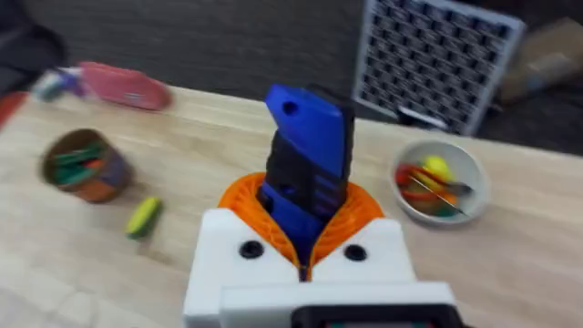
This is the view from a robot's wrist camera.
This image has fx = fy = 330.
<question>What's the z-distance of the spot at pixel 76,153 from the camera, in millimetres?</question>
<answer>About 673 millimetres.</answer>
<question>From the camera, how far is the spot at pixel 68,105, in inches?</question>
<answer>Estimated at 34.2 inches.</answer>
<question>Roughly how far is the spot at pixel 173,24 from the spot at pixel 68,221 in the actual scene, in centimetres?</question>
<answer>Straight line: 223.4 centimetres.</answer>
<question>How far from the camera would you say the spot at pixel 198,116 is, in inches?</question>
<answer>It's about 31.3 inches away.</answer>
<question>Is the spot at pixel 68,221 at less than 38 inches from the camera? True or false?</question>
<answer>true</answer>
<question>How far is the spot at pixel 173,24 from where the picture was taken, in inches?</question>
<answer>100.1 inches from the camera.</answer>
